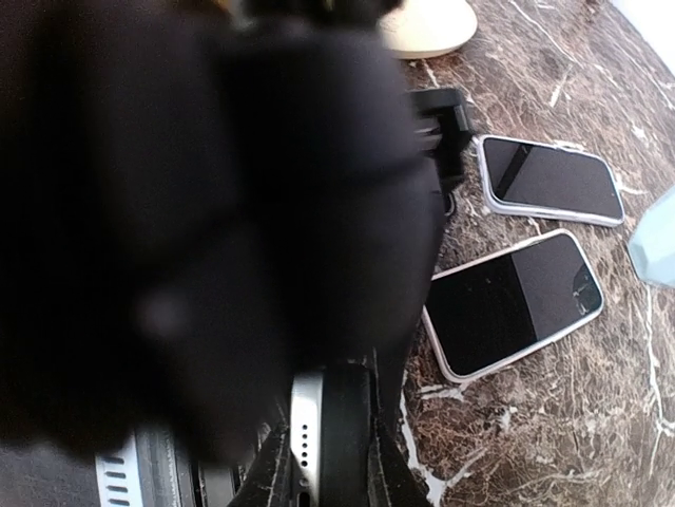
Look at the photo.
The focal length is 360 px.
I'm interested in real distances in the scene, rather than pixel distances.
distance from the spot at pixel x=379, y=416 to the spot at pixel x=561, y=336 is roughly 20.6 centimeters
From where the picture was taken, the spot at pixel x=561, y=336 is about 22.0 centimeters away.
The direct distance between the spot at pixel x=546, y=176 and the spot at pixel x=579, y=405 works out to 19.0 centimeters.
The depth of the spot at pixel x=624, y=112 exceeds that of the spot at pixel x=542, y=446 by 12.3 centimeters.
The spot at pixel x=546, y=176 sits 27.0 centimeters from the camera.
From the lens, the spot at pixel x=302, y=461 is about 7.9 centimeters away.
